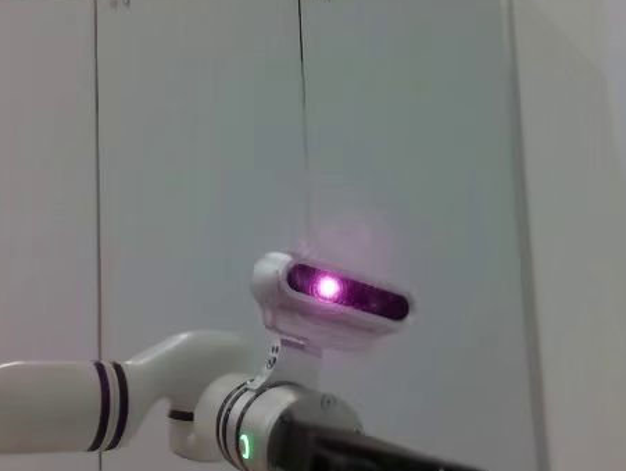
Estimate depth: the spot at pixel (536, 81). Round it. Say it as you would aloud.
one hundred twenty-five centimetres
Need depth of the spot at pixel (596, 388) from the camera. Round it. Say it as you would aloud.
one hundred eleven centimetres
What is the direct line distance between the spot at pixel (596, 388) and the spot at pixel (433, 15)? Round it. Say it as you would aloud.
sixty-six centimetres
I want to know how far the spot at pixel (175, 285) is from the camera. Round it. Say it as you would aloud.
one hundred thirty-five centimetres
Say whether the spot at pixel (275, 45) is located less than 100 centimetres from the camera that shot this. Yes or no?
no
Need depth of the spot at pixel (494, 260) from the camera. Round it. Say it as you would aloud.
one hundred thirty-five centimetres
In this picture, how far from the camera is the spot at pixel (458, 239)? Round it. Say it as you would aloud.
one hundred thirty-six centimetres
